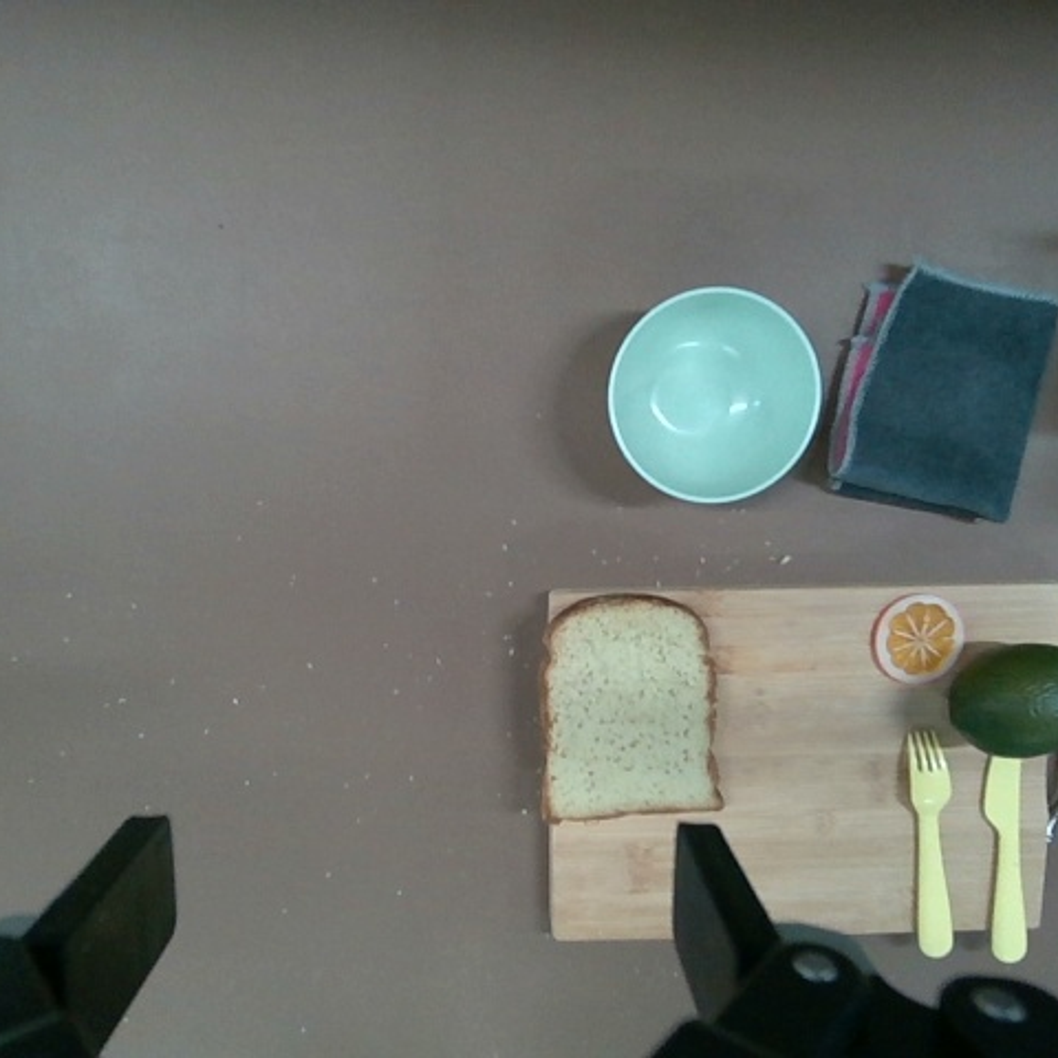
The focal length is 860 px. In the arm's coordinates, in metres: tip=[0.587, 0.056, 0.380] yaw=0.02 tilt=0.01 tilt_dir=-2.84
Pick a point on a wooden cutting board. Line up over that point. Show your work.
Wooden cutting board: at (814, 721)
Where the gripper would land: (469, 555)
Gap right in the picture ≈ 0.219 m
Gap up in the picture ≈ -0.109 m
Picture right, in the arm's axes = (cos(yaw), sin(yaw)) = (cos(0.02), sin(0.02)) = (1.000, 0.020)
Picture up, in the arm's axes = (-sin(yaw), cos(yaw)) = (-0.020, 1.000)
Move = gap right * picture right + gap up * picture up = 0.219 * (1.000, 0.020) + (-0.109) * (-0.020, 1.000) = (0.221, -0.105) m
New position = tip + move = (0.587, 0.056) + (0.221, -0.105) = (0.808, -0.049) m
Length of the move = sqrt(0.221^2 + (-0.105)^2) = 0.245 m
Lined up already (within 0.02 m)? 0.245 >= 0.02, so no
